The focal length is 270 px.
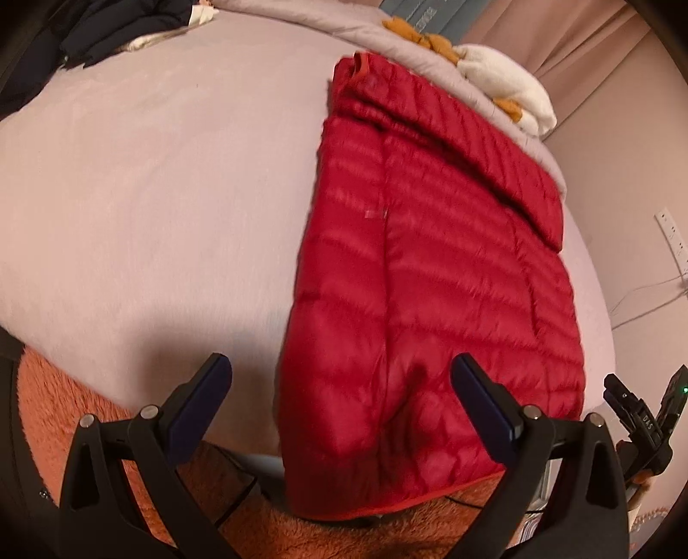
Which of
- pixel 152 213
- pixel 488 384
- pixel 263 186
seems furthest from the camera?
pixel 263 186

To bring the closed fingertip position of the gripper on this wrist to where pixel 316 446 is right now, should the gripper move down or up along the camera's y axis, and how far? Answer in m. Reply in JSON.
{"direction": "down", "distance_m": 0.041}

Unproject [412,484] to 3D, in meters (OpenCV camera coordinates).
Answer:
(0.037, 0.111, 0.109)

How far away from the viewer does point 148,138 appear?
14.3 centimetres

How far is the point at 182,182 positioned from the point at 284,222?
7.7 cm

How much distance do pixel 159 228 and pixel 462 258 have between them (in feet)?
0.69

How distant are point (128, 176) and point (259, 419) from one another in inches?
6.92

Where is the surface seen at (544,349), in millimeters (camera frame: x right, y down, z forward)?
(190, 66, 192)

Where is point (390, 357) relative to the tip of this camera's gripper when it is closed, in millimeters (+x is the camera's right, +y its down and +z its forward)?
(24, 5, 1)

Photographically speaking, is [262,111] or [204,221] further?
[262,111]

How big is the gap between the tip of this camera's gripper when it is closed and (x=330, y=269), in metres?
0.04

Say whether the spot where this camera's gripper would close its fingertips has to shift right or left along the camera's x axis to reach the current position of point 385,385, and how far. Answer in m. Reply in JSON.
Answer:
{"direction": "right", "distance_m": 0.021}

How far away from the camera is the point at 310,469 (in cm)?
10.0

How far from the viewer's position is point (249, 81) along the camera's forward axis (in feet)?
0.75

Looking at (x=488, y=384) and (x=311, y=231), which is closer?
(x=488, y=384)

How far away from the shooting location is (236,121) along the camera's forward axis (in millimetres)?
188

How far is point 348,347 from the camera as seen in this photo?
124 millimetres

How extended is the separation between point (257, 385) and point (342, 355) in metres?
0.04

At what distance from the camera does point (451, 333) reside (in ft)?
0.50

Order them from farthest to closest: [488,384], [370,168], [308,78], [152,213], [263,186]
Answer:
[308,78] > [370,168] > [263,186] > [152,213] > [488,384]

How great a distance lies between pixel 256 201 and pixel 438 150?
201 millimetres

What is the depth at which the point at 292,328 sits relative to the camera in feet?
0.42

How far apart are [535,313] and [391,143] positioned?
0.22 meters

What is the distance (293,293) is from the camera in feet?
0.47

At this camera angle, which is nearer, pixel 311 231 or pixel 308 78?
pixel 311 231

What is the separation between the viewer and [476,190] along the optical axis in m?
0.26

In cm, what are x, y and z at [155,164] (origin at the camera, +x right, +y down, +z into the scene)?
(-13.4, -8.2, 13.8)
